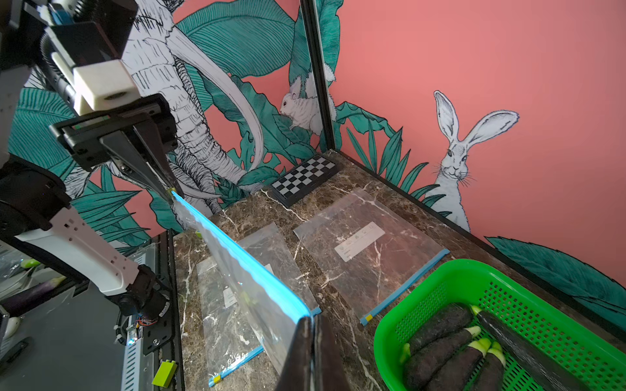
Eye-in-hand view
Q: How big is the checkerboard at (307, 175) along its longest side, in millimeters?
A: about 240 mm
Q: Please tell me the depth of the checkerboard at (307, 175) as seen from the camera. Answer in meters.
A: about 0.800 m
